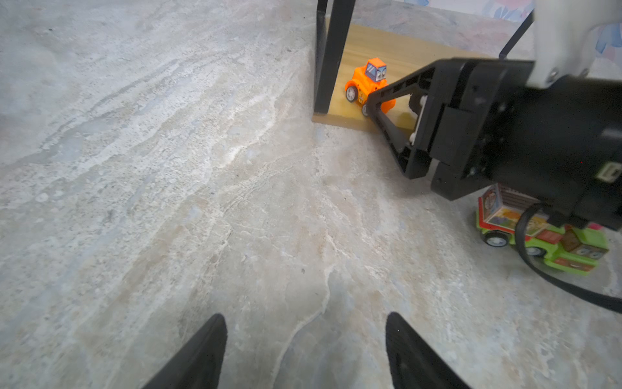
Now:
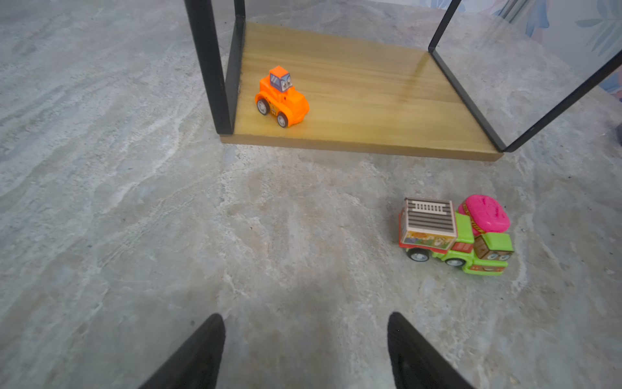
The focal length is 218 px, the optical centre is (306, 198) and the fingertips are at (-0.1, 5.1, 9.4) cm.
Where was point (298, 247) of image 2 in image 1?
[388, 221]
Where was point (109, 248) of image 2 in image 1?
[228, 197]
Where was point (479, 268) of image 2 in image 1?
[564, 263]
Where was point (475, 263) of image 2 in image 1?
[560, 255]
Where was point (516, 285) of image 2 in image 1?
[608, 292]
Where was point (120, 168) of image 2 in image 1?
[230, 132]
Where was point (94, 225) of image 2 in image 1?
[214, 177]
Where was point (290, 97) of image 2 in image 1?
[381, 88]
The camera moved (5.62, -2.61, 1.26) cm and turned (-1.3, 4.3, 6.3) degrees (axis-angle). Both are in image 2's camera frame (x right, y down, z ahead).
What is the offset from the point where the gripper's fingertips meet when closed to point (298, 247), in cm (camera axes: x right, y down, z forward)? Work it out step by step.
Match in image 1: (388, 221)
Lens distortion: small
Without the rotation = (388, 221) rotated by (1.3, -4.3, -6.3) degrees = (371, 208)
Disparity in x = 371 - 298 = 73 px
Pixels from centre = 371 - 306 = 65 px
Depth = (focal length * move right - pixels from centre * move ahead) / disparity = (218 * 5.62 - 65 * 1.26) / 73 = (1225.16 - 81.9) / 73 = 1143.26 / 73 = 15.7 cm
Right of the camera ~ -0.6 cm
Down from the camera ~ 3.3 cm
From the fingertips = (right, down, depth) - fingertips = (-0.6, 3.3, 15.7) - (-0.1, 5.1, 9.4) = (-0.5, -1.8, 6.3) cm
Between the fingers? no
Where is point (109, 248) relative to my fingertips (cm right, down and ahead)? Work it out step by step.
Match in image 1: (228, 197)
Lens distortion: small
Without the rotation = (228, 197) rotated by (1.3, -4.3, -6.3) degrees = (209, 202)
Disparity in x = 209 - 109 = 100 px
Pixels from centre = 209 - 306 = -97 px
Depth = (focal length * move right - pixels from centre * move ahead) / disparity = (218 * 5.62 - (-97) * 1.26) / 100 = (1225.16 - (-122.22)) / 100 = 1347.38 / 100 = 13.5 cm
Right of the camera ~ -12.2 cm
Down from the camera ~ 2.9 cm
From the fingertips = (right, down, depth) - fingertips = (-12.2, 2.9, 13.5) - (-0.1, 5.1, 9.4) = (-12.1, -2.2, 4.1) cm
Between the fingers? no
